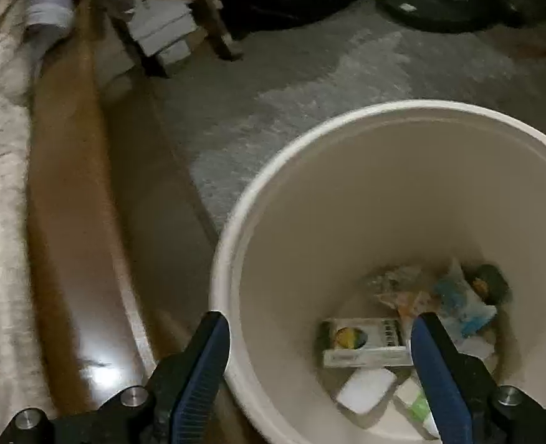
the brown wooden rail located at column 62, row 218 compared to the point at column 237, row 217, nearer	the brown wooden rail located at column 62, row 218
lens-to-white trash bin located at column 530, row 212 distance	10.3 inches
